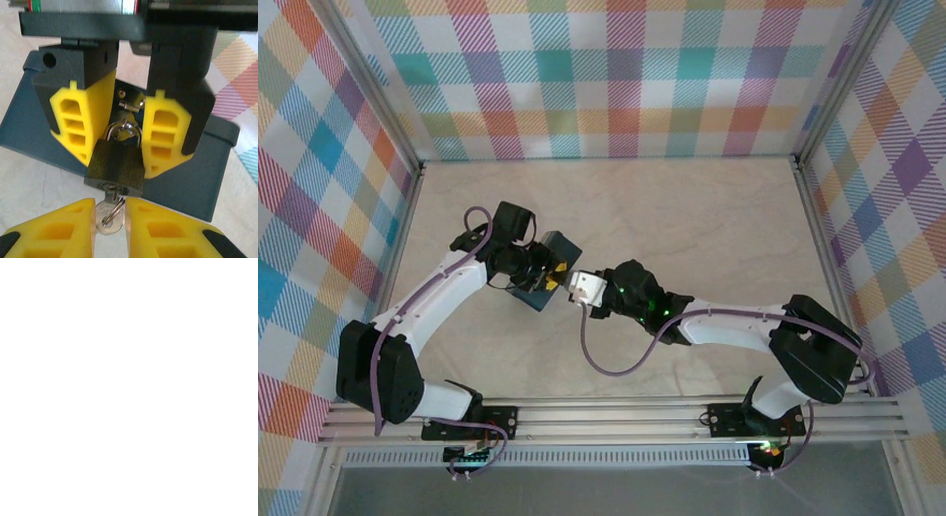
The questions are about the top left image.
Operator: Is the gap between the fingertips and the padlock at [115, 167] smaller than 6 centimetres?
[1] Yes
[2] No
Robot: 1
